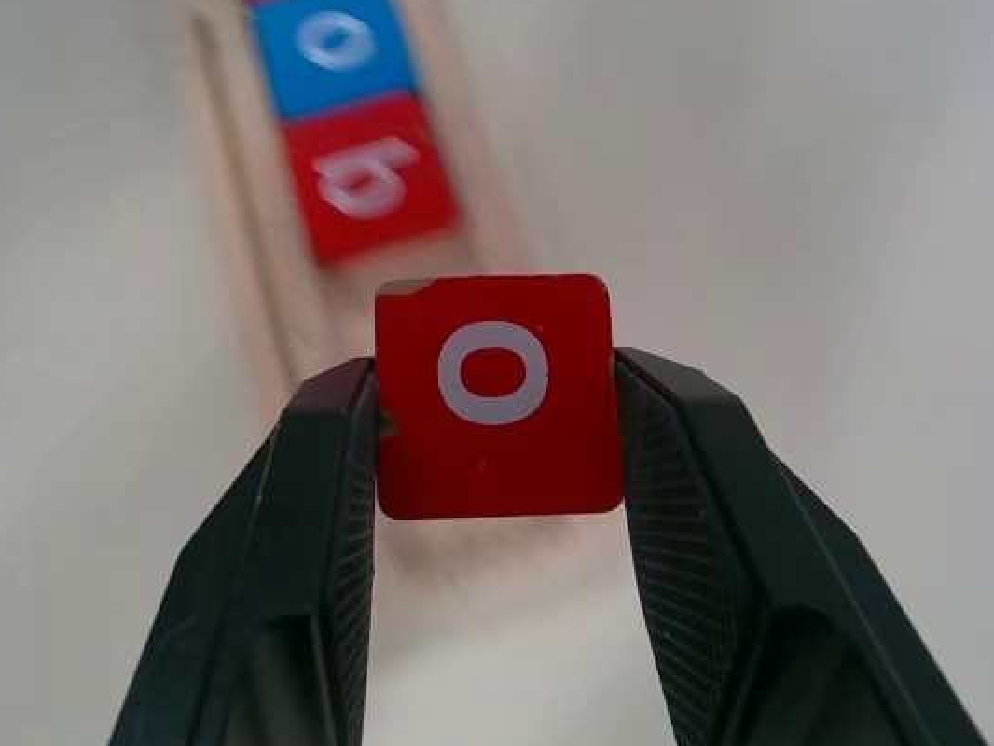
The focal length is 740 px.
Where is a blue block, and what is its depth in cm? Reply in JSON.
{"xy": [332, 41], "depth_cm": 17.3}
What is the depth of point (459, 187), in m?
0.168
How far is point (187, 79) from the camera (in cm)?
18.0
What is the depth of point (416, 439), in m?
0.096
